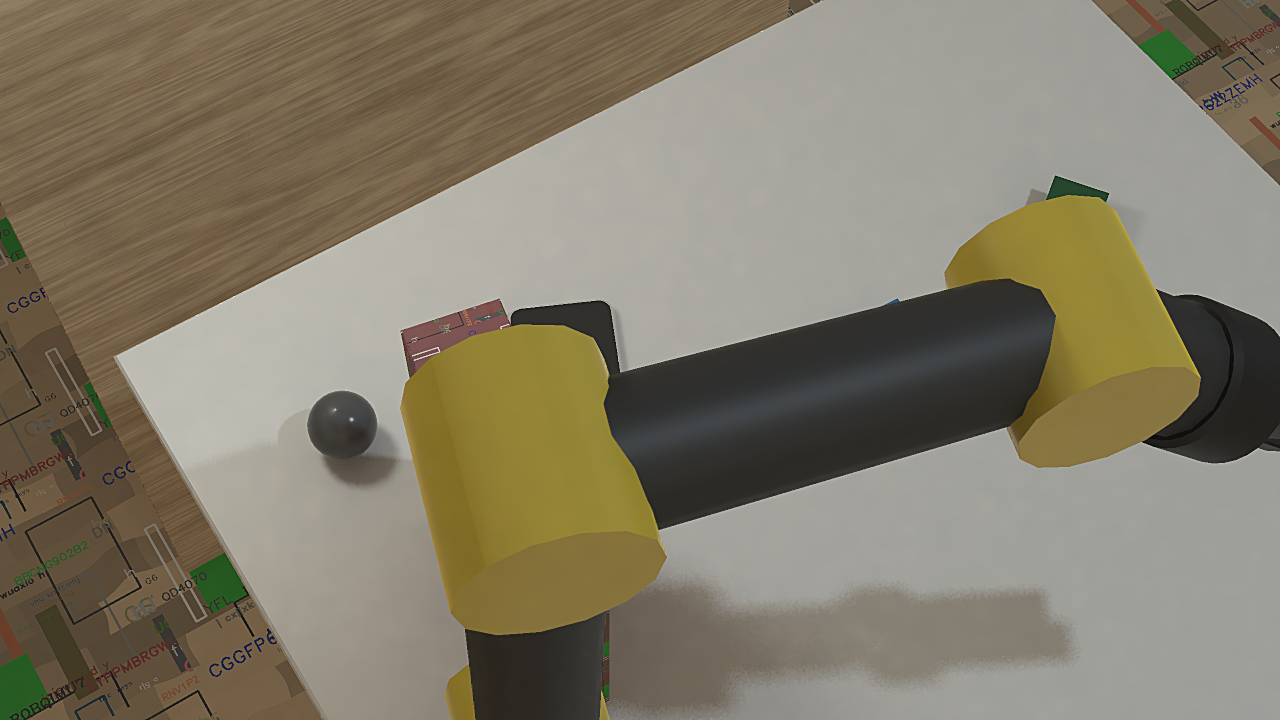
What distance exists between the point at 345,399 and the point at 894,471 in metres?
0.362

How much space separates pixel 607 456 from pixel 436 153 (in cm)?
111.0

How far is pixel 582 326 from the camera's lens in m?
1.215

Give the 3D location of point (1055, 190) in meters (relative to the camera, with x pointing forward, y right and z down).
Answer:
(1.261, 0.295, -0.121)

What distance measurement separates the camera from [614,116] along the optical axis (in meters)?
1.318

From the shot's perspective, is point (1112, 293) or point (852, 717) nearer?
point (1112, 293)

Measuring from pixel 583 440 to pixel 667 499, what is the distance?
4.4cm

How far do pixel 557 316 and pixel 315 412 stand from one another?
18.2cm

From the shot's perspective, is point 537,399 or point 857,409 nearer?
point 537,399

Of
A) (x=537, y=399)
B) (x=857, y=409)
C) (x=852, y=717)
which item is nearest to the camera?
(x=537, y=399)

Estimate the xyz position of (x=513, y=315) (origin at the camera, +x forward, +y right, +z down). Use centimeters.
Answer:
(121.8, -8.7, -3.1)

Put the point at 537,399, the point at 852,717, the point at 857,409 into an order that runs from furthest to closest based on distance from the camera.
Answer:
the point at 852,717
the point at 857,409
the point at 537,399

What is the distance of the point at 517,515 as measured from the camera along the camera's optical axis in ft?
1.974

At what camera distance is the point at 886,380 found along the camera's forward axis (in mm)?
678

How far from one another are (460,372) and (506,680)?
17.5cm

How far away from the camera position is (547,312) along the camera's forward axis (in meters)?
1.220

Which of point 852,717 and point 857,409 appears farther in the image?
point 852,717

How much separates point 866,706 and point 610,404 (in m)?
0.512

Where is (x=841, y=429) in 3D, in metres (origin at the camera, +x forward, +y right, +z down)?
(0.671, 0.076, 0.026)

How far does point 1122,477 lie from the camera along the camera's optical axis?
1.172 m

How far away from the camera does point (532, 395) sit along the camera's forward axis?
24.58 inches

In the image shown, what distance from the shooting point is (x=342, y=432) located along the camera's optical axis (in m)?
1.135

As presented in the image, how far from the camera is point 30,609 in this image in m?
2.011
